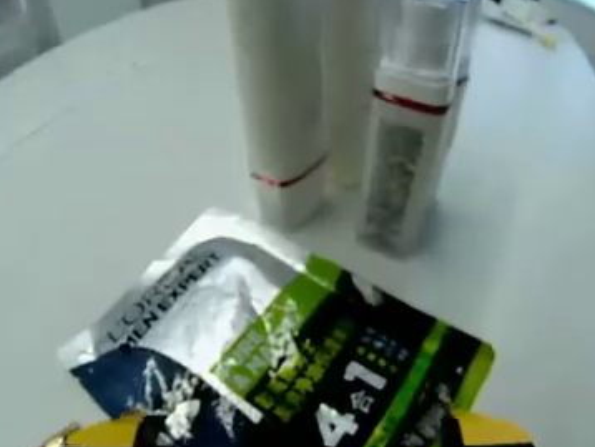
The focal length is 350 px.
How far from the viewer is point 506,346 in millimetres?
134

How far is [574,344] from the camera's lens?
13.0 centimetres

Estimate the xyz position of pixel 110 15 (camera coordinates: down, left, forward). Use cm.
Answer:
(-153.3, 128.7, 193.4)

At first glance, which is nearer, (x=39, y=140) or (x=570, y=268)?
(x=570, y=268)

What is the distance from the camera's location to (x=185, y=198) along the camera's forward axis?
206 millimetres

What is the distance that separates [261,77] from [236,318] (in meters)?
0.098

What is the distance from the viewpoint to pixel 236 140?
25.0 centimetres

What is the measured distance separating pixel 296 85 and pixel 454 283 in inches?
4.57

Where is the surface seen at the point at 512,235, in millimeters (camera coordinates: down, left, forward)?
(3, -128, 182)

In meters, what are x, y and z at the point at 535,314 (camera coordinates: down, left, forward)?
(0.042, -0.121, 0.144)

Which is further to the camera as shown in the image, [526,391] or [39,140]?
[39,140]

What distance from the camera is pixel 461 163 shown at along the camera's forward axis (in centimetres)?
23.0

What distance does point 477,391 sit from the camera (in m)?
0.119

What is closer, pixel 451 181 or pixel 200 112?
pixel 451 181

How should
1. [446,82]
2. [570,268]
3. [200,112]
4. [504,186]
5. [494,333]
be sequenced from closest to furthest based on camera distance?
1. [446,82]
2. [494,333]
3. [570,268]
4. [504,186]
5. [200,112]

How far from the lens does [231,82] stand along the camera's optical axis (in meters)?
0.334

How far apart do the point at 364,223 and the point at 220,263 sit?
7.2 cm

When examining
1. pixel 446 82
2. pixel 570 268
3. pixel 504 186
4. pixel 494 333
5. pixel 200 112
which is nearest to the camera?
pixel 446 82

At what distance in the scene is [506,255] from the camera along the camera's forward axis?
171 millimetres

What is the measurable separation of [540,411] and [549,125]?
0.302m

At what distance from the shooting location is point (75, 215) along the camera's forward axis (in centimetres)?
20.3

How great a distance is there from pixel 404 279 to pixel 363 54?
10.8 cm

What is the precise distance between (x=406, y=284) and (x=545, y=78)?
1.591 feet
